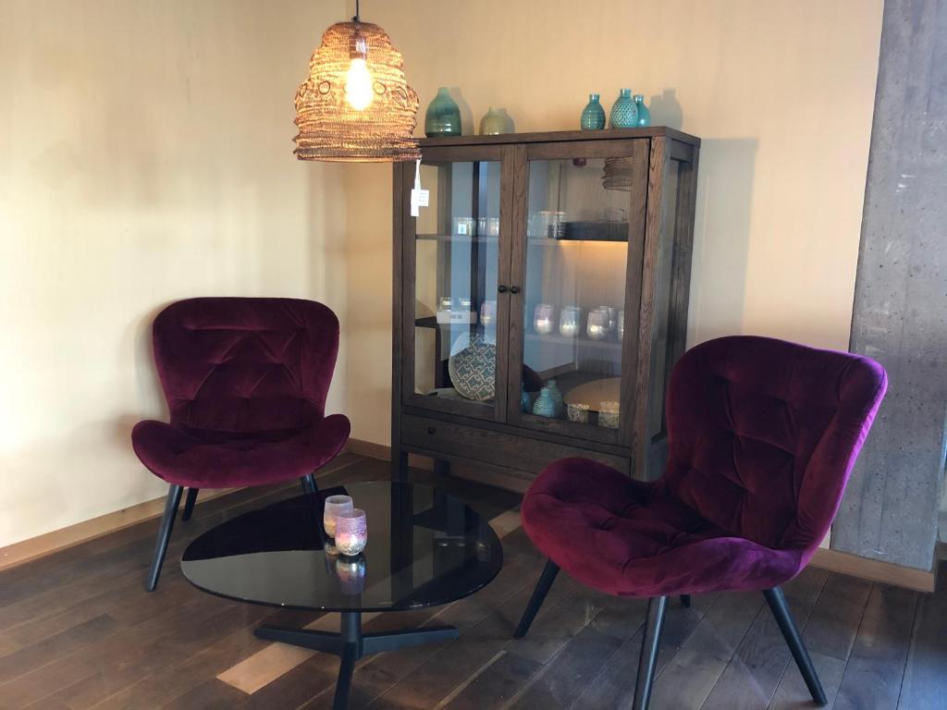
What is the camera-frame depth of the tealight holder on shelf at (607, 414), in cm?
268.8
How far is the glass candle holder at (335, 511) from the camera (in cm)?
194.9
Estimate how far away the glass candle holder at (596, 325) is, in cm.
271.3
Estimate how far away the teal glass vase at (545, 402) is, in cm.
281.4
